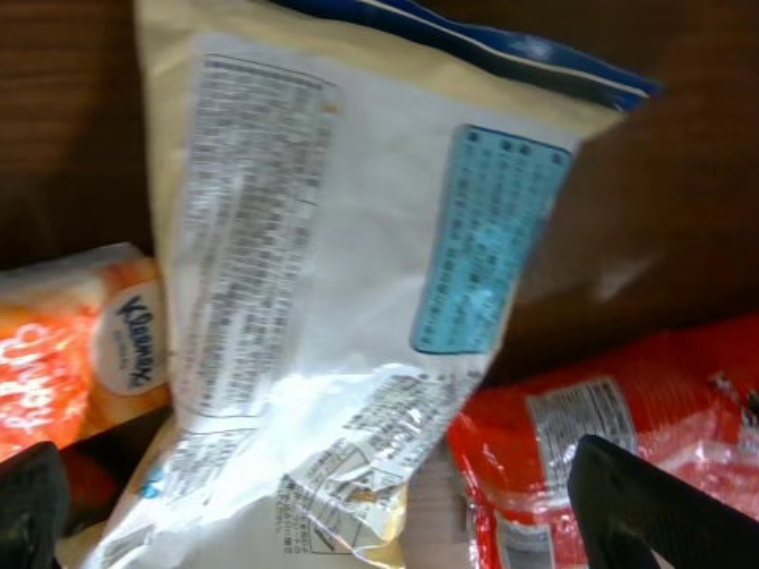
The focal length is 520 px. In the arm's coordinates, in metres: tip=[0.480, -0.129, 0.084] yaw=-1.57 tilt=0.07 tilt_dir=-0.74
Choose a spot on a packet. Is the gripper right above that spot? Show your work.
Packet: at (361, 160)
Going straight down, the gripper lands at: (311, 370)
Offset right in the picture ≈ 0.012 m
Offset up in the picture ≈ 0.047 m
Picture right, in the arm's axes = (cos(yaw), sin(yaw)) = (cos(-1.57), sin(-1.57)) = (0.001, -1.000)
Picture up, in the arm's axes = (-sin(yaw), cos(yaw)) = (1.000, 0.001)
Move = offset right · picture right + offset up · picture up = 0.012 · (0.001, -1.000) + 0.047 · (1.000, 0.001) = (0.047, -0.012) m
Goal = tip + move = (0.480, -0.129) + (0.047, -0.012) = (0.527, -0.141) m
Distance to move = √(0.047² + (-0.012)²) = 0.049 m
Lined up (within 0.02 m)? 0.049 ≥ 0.02, so no
